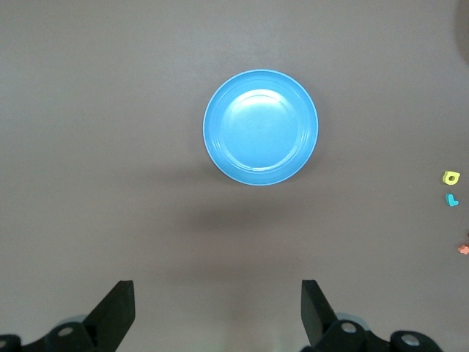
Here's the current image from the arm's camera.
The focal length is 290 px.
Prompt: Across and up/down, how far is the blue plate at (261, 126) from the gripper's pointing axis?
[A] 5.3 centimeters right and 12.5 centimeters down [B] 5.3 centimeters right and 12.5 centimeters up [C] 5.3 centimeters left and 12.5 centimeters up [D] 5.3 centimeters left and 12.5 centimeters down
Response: [B]

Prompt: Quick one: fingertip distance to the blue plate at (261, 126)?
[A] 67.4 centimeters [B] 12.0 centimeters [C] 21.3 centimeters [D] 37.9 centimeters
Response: [D]

